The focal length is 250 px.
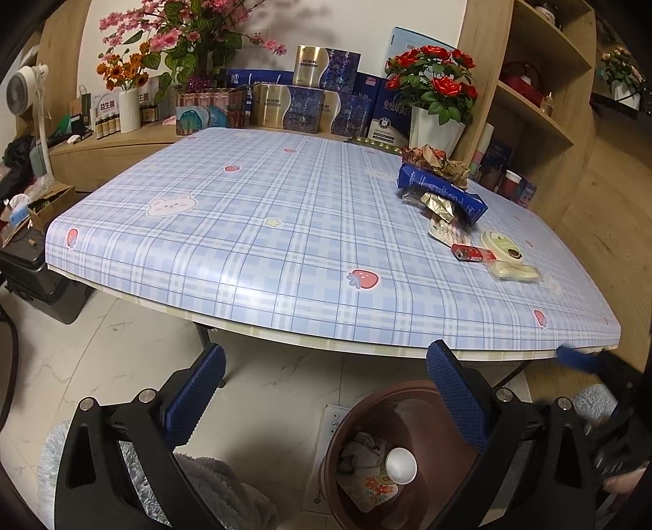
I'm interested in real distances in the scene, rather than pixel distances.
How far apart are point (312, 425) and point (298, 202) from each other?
525 mm

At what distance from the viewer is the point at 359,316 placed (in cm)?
20.7

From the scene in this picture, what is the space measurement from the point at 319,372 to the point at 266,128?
0.813 m

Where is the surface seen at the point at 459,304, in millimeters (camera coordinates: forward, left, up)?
(224, -135, -34)

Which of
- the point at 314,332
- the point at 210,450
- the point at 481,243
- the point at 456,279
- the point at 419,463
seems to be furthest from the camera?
the point at 210,450

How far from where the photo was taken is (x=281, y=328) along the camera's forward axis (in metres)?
0.198

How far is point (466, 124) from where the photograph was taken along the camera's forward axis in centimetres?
59.4

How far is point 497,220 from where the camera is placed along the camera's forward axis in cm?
44.8

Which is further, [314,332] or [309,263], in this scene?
[309,263]

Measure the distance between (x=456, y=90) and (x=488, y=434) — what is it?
27.53 inches

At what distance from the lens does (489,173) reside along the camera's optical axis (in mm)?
700

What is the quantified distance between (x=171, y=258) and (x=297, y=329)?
13.4 centimetres

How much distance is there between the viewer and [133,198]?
0.263m

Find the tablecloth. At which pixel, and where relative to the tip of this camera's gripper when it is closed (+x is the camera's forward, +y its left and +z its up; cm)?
(261, 285), offset (7.4, 5.2, 2.2)

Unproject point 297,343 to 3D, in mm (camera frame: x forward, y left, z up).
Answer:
(203, 22, -60)

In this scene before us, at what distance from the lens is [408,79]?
1.625 feet

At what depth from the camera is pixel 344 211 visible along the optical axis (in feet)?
1.041

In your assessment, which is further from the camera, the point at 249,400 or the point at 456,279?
the point at 249,400
